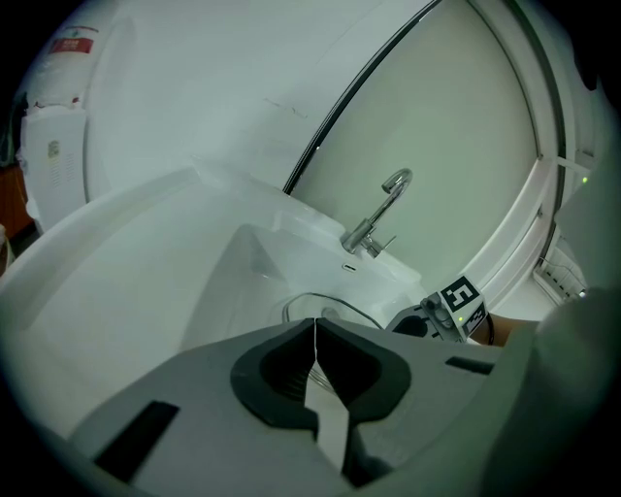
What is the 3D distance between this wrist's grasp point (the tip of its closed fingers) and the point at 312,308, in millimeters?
293

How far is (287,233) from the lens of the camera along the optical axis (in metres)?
0.331

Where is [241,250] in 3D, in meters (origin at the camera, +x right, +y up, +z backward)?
(-0.141, -0.005, -0.275)

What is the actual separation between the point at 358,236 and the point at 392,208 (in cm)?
31.7

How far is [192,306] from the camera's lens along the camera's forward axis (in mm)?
120

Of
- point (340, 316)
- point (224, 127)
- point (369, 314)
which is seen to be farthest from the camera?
point (369, 314)

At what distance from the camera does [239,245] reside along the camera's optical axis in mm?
261

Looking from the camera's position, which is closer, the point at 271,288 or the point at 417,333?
the point at 417,333

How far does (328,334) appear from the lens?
8.5cm

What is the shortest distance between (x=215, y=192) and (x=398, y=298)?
69.3 centimetres

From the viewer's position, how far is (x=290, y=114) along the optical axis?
0.904 ft

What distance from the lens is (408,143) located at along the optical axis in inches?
17.28

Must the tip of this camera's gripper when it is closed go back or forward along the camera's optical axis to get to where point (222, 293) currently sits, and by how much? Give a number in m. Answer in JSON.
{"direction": "forward", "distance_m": 0.084}

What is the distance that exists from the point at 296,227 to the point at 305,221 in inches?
1.99

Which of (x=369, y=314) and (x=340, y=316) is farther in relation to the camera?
(x=369, y=314)

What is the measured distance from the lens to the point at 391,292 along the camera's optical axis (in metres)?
0.510

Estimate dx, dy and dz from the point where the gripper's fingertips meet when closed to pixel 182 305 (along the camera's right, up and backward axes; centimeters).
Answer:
(-13.8, -0.4, -0.4)

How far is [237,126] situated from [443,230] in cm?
106.2

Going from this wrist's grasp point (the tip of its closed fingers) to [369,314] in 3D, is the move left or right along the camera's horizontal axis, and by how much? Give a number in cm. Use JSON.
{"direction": "right", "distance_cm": 19.8}

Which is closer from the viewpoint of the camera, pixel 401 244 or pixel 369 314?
pixel 369 314

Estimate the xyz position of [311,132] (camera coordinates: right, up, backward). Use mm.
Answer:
(1, 287, -307)

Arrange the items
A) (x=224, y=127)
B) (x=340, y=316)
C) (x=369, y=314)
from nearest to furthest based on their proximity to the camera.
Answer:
1. (x=224, y=127)
2. (x=340, y=316)
3. (x=369, y=314)

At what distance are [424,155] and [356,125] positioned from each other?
327mm

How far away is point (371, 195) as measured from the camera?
1.803 feet

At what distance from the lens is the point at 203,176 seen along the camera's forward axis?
29.4cm

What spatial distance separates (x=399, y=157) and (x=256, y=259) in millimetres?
624

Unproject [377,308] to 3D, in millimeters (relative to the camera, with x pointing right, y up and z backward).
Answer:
(258, -233, -519)
